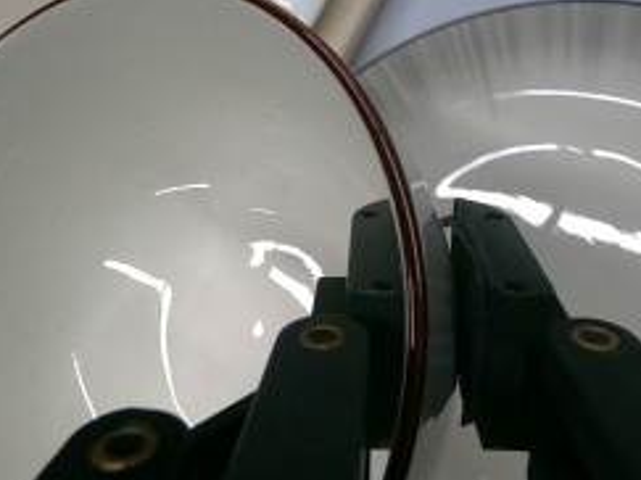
What's the depth of the surface at (576, 394) in this frame? I need it in centimetres.
5.9 cm

I'd like the distance from the camera to the surface at (149, 275). I need it in centimetres.
18.4 cm

Which is further into the scene, the surface at (555, 259) or the surface at (639, 352)?
The surface at (555, 259)

